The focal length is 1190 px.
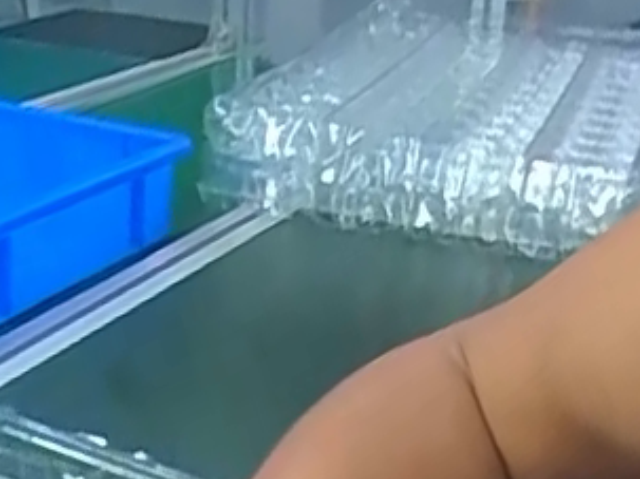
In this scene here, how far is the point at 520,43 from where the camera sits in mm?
1325

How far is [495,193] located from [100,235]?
0.29m

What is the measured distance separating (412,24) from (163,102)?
30.6 centimetres

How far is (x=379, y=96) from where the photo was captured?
1.06 meters

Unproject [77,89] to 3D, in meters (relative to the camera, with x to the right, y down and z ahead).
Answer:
(-0.265, -0.164, 1.293)

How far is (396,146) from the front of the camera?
35.53 inches

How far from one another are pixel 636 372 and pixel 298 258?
57.1cm

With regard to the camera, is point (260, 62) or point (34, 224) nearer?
point (34, 224)

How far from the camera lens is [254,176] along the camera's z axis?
939 millimetres

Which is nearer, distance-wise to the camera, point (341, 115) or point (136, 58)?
point (341, 115)

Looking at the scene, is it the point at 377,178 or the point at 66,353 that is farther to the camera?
the point at 377,178

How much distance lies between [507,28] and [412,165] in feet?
1.61

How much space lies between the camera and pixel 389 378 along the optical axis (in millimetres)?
416

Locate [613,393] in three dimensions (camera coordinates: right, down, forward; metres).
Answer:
(0.085, 0.045, 0.349)

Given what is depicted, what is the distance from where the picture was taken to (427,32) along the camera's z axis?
1300mm

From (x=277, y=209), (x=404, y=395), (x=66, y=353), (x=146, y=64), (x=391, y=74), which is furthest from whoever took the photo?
(x=146, y=64)

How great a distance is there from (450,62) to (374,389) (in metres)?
0.84

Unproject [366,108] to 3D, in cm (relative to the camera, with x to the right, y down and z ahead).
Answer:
(3.9, -11.1, 101.7)

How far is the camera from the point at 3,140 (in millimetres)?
1039

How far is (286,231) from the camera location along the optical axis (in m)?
0.93

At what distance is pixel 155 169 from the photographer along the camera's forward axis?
856 mm

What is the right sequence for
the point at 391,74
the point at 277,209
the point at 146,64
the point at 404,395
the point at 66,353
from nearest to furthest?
the point at 404,395 → the point at 66,353 → the point at 277,209 → the point at 391,74 → the point at 146,64

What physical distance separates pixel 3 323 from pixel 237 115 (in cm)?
27.7
